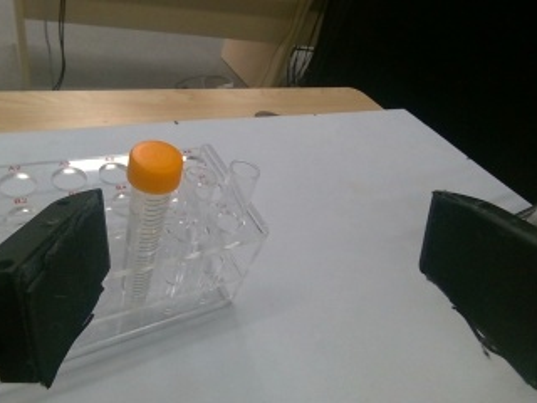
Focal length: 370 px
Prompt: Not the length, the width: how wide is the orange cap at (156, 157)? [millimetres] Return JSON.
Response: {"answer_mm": 20}

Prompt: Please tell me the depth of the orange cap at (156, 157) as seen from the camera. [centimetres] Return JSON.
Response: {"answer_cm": 13.8}

